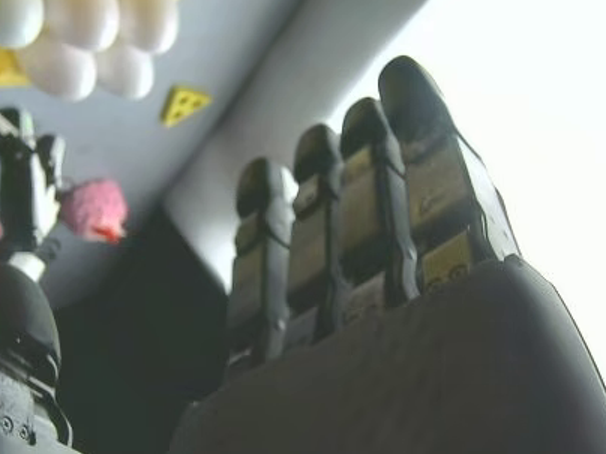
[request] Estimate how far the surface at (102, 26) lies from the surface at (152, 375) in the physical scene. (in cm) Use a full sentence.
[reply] The distance from the surface at (152, 375) to the surface at (102, 26) is 60.7 cm.
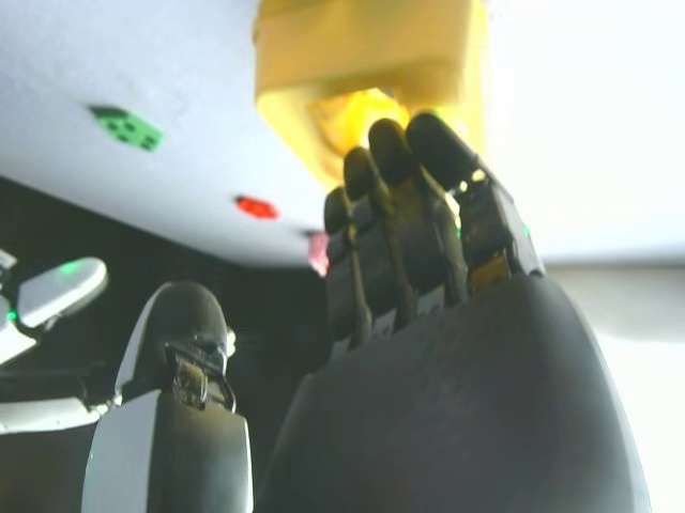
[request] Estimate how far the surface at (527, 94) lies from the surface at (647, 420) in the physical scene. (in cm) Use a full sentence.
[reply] The distance from the surface at (647, 420) to the surface at (527, 94) is 38.2 cm.
